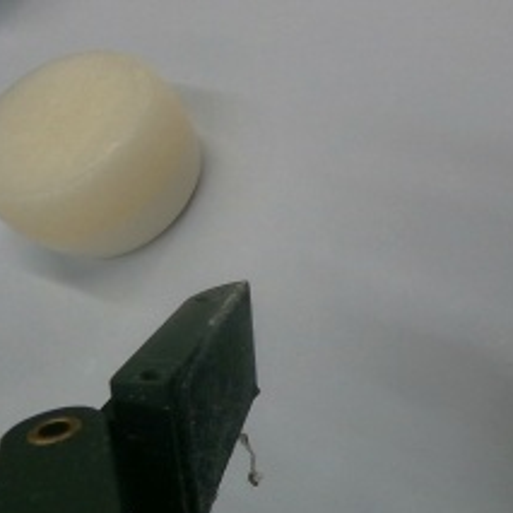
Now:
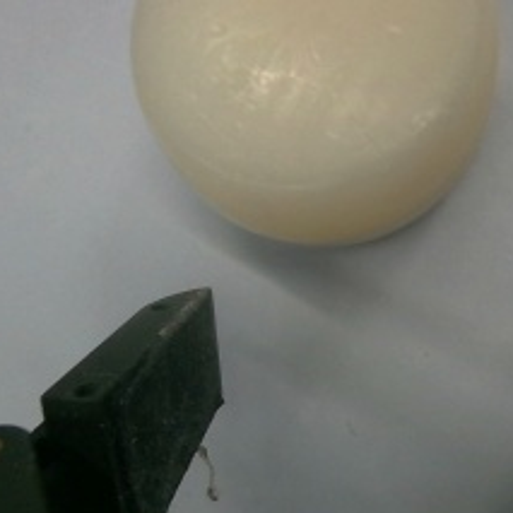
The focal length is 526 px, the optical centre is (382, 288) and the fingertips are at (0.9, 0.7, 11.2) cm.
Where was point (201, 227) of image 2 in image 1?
[28, 265]
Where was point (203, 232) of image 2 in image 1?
[34, 270]
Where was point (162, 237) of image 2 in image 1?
[7, 278]
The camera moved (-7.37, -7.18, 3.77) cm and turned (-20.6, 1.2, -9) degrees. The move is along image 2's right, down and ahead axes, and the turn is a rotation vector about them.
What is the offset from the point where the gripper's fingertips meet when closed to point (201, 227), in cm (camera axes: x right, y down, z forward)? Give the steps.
Same point in image 1: (28, 265)
Lens distortion: small
Without the rotation = (28, 265) rotated by (20.6, -1.2, 9) degrees = (-3, -4)
Shift in y = -4 − 227 = -231 px
Pixels from centre = -4 − 288 = -292 px
Depth = (focal length × move down − pixels from centre × move ahead) / shift = (526 × (-7.18) − (-292) × 3.77) / (-231) = (-3776.68 − (-1100.84)) / (-231) = -2675.84 / (-231) = 11.6 cm
Right of the camera = (x − centre x) × depth / focal length = (201 − 382) × 11.6 / 526 = -4.0 cm
Down from the camera = (y − centre y) × depth / focal length = (227 − 288) × 11.6 / 526 = -1.3 cm
From the fingertips = (right, down, depth) − fingertips = (-4.0, -1.3, 11.6) − (0.9, 0.7, 11.2) = (-4.9, -2.0, 0.4) cm
Between the fingers? maybe
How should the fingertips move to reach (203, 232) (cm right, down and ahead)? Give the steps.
Same point in image 1: (34, 270)
Lens distortion: small
Without the rotation = (34, 270) rotated by (20.6, -1.2, 9) degrees = (4, 4)
Shift in y = 4 − 232 = -228 px
Pixels from centre = 4 − 288 = -284 px
Depth = (focal length × move down − pixels from centre × move ahead) / shift = (526 × (-7.18) − (-284) × 3.77) / (-228) = (-3776.68 − (-1070.68)) / (-228) = -2706 / (-228) = 11.9 cm
Right of the camera = (x − centre x) × depth / focal length = (203 − 382) × 11.9 / 526 = -4.0 cm
Down from the camera = (y − centre y) × depth / focal length = (232 − 288) × 11.9 / 526 = -1.3 cm
From the fingertips = (right, down, depth) − fingertips = (-4.0, -1.3, 11.9) − (0.9, 0.7, 11.2) = (-4.9, -2.0, 0.7) cm
Between the fingers? maybe
